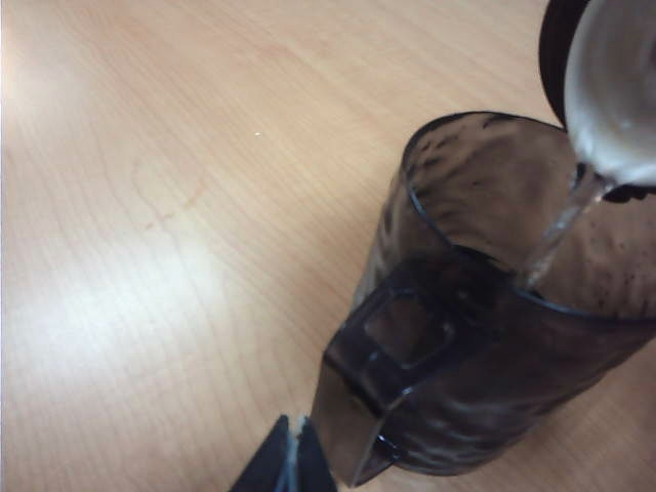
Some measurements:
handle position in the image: 396,329
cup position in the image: 493,308
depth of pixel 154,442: 15 centimetres
